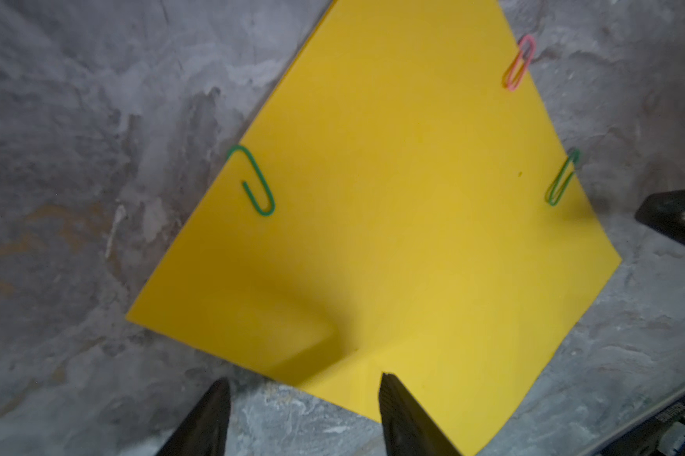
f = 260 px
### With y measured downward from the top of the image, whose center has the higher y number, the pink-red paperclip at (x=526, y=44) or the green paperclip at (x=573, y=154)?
the green paperclip

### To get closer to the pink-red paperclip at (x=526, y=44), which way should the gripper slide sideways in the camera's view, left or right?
right

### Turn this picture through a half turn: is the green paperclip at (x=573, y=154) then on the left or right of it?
left

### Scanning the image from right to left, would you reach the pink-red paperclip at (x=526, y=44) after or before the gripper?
before

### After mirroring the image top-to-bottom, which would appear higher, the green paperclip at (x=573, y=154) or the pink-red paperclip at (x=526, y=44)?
the green paperclip

